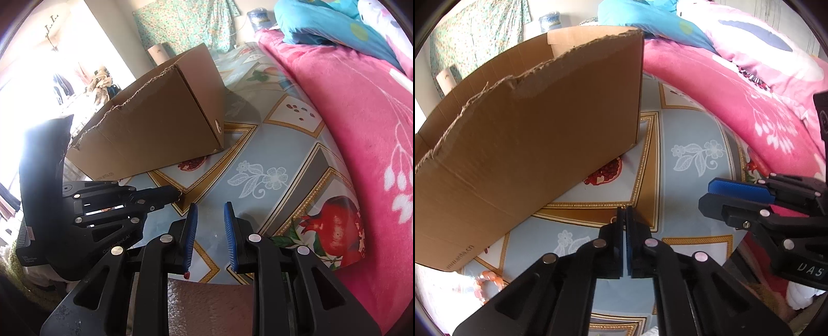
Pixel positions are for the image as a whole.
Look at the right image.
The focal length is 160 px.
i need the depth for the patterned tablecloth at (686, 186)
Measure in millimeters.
About 136 mm.

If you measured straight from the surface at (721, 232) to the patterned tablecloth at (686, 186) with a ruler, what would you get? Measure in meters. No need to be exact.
My estimate is 0.05 m.

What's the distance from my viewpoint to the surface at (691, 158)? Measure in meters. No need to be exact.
0.15 m from the camera.

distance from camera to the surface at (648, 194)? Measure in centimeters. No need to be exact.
14 cm, roughly.

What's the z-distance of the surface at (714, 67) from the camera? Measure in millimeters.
About 239 mm.

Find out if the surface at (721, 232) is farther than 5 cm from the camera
Yes

